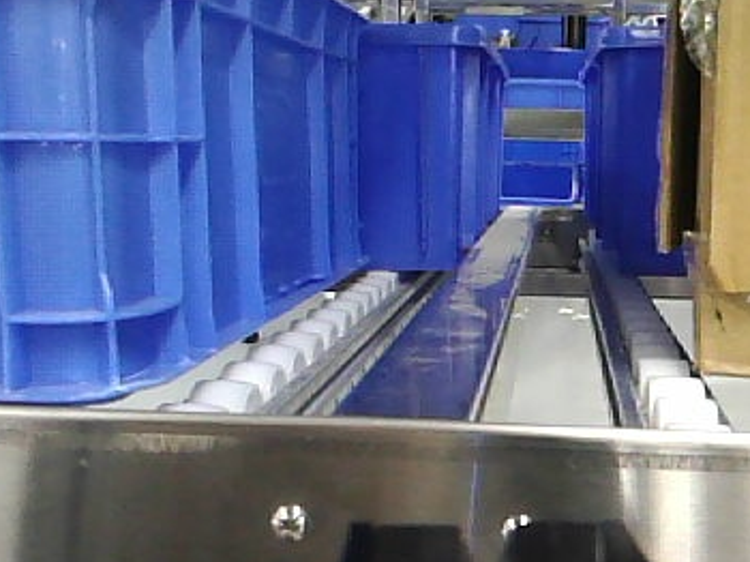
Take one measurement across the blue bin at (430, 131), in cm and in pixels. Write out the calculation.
Real size ≈ 16.9 cm
Opposite edges: (430, 24), (430, 269)
Apparent size = 269 - 24 = 245 px
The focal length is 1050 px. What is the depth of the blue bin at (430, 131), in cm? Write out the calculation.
Distance from the camera = focal length × real size / apparent size = 1050 × 16.9 / 245 = 72.4 cm
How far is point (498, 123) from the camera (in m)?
1.028
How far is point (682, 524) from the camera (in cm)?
25.5
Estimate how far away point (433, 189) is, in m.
0.743
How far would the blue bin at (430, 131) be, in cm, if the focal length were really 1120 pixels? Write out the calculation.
Distance from the camera = focal length × real size / apparent size = 1120 × 16.9 / 245 = 77.3 cm
